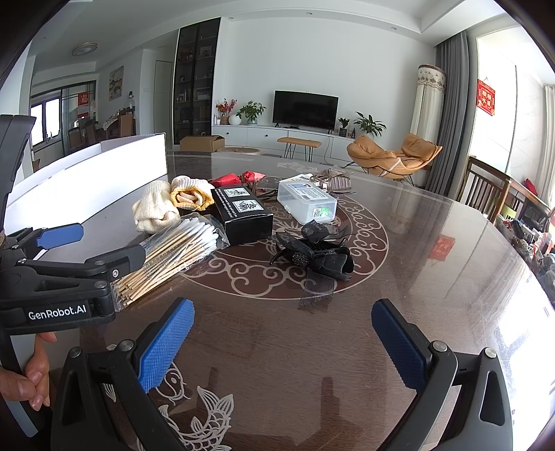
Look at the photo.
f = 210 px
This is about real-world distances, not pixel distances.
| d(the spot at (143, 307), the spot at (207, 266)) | 8.0 centimetres. |
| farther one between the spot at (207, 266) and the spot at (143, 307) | The spot at (207, 266). |
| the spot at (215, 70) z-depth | 238.3 centimetres. |
